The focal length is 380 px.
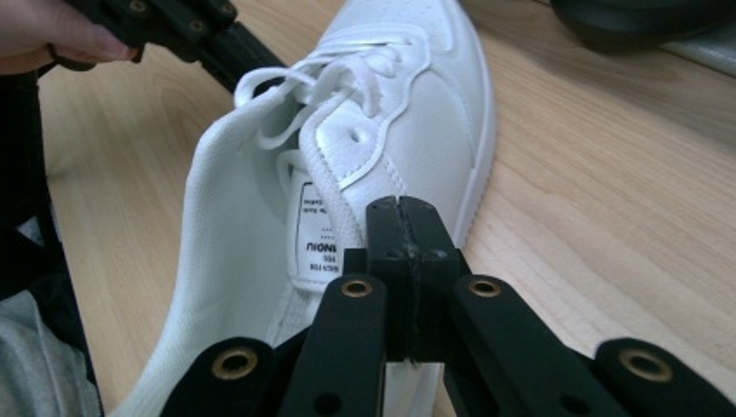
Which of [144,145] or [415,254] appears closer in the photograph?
[415,254]

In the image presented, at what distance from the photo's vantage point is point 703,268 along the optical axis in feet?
0.513

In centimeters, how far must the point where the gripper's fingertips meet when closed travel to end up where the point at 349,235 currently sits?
1.5

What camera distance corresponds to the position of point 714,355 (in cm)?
14.3

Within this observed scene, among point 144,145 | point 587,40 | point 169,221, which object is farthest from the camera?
point 144,145

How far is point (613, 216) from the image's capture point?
6.94 inches

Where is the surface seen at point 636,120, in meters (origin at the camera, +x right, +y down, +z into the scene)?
(0.139, -0.045, 0.194)

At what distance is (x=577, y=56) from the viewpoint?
0.222 metres

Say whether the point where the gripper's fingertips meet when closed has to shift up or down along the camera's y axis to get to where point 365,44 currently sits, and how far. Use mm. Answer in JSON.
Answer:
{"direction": "up", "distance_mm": 86}

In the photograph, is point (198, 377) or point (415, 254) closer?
point (198, 377)

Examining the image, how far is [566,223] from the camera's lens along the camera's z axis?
0.181 metres

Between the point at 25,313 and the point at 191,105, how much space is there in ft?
0.620

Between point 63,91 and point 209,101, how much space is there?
205 mm

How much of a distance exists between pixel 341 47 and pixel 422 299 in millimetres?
143

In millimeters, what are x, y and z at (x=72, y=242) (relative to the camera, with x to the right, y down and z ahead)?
(-219, 25, 278)

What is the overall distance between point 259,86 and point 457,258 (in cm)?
13.3

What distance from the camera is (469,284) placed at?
0.242ft

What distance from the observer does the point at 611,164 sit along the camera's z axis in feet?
0.615

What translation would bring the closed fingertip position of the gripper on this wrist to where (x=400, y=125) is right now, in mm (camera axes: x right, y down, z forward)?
(4, -39, 37)

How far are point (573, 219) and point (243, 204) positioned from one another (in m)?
0.151

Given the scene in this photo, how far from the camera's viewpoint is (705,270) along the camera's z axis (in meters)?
0.156

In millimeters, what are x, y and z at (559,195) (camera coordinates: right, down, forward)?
(96, -6, 188)

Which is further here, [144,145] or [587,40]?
[144,145]

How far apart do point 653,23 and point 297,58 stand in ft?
0.746

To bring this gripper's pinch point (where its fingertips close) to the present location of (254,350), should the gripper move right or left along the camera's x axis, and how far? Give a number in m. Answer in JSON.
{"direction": "left", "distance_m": 0.026}

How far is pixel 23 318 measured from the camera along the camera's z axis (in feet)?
0.827

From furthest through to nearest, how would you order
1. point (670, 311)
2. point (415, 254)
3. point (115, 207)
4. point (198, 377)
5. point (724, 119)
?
point (115, 207) > point (724, 119) > point (670, 311) > point (415, 254) > point (198, 377)
